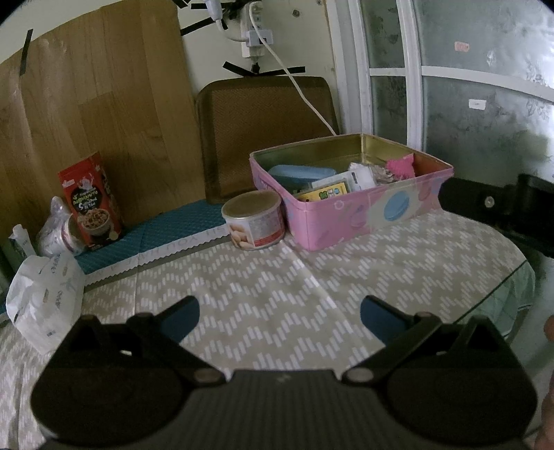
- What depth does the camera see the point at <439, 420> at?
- It's about 3.7 cm away.
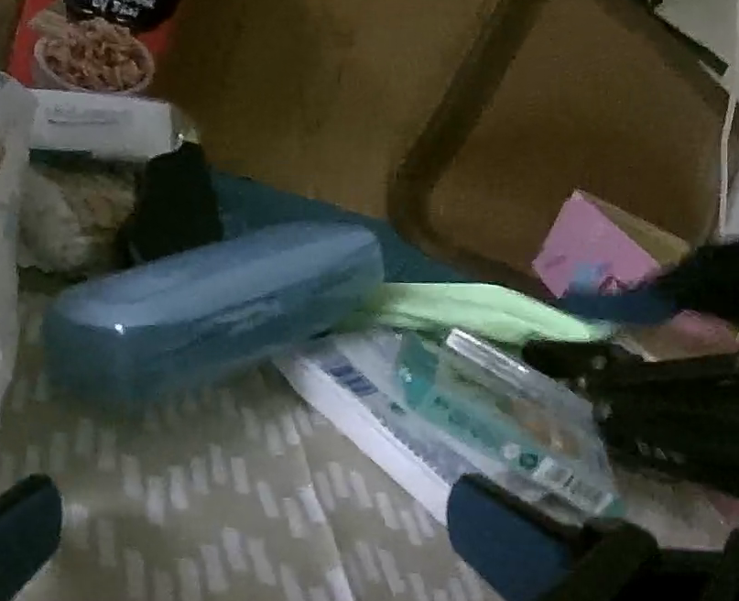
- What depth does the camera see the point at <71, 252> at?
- It's about 23.4 cm away.
